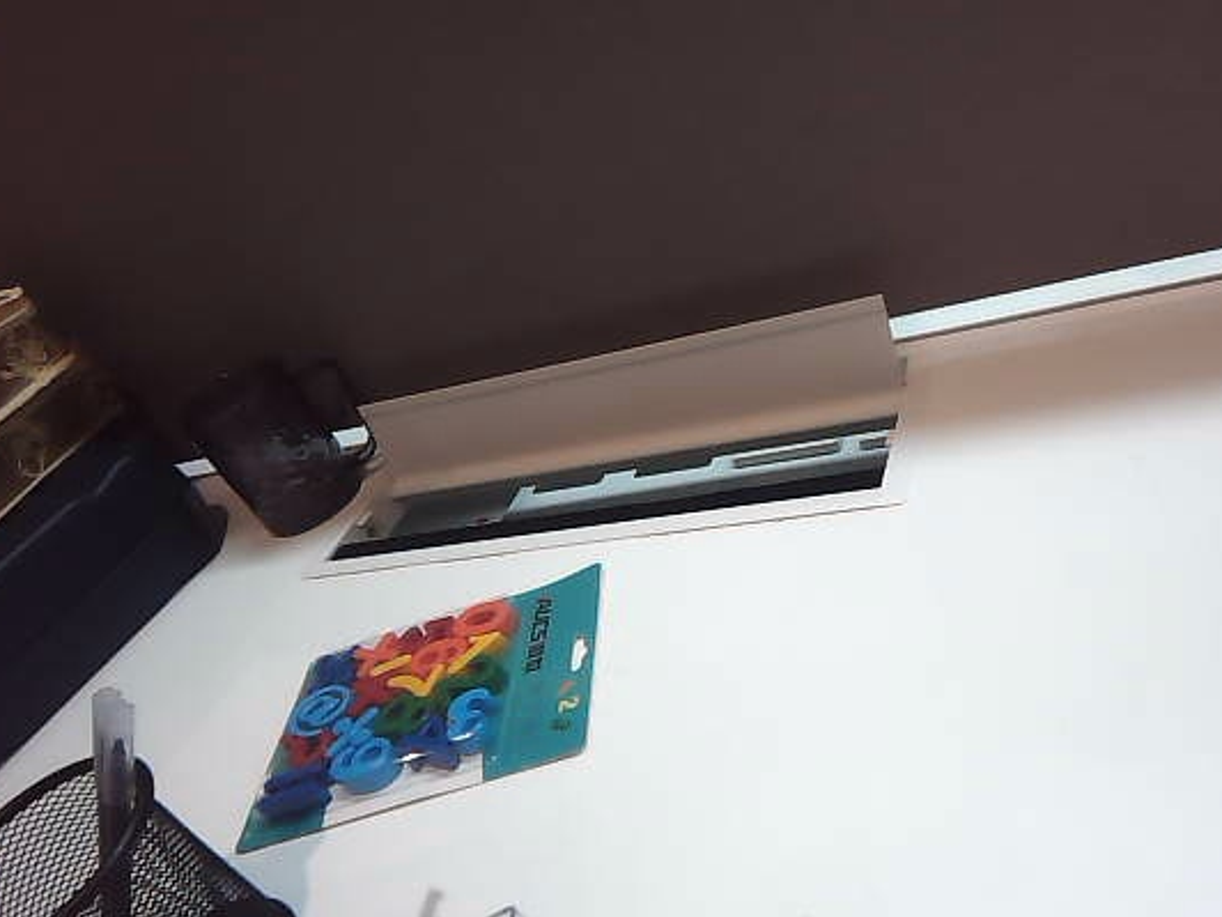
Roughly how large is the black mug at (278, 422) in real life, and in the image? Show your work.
True size ≈ 10.9 cm
Edges: (241, 372), (341, 506)
Size in the image = √((341 − 241)² + (506 − 372)²) = 167 px
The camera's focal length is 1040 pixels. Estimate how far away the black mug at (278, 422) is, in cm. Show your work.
Distance from the camera = focal length × true size ÷ size in the image = 1040 × 10.9 ÷ 167 = 67.9 cm
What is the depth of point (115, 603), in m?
0.68
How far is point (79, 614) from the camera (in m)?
0.66
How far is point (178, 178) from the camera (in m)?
0.65
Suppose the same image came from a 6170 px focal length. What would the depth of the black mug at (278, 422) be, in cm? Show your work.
Distance from the camera = focal length × true size ÷ size in the image = 6170 × 10.9 ÷ 167 = 402.7 cm
